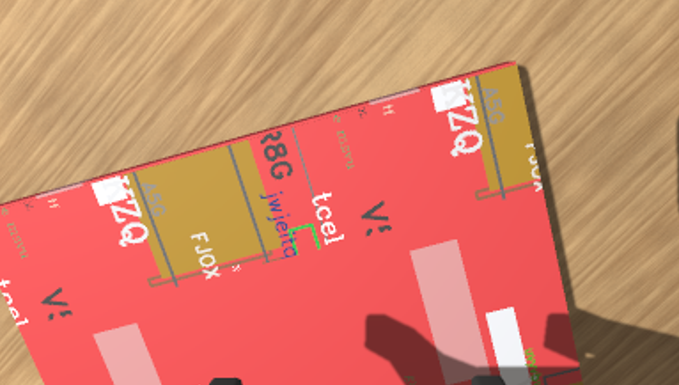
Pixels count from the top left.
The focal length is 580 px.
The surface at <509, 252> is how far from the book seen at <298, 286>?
81 mm

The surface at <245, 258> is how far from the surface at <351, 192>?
48 mm

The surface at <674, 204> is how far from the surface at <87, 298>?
232 mm

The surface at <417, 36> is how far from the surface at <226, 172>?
86 mm

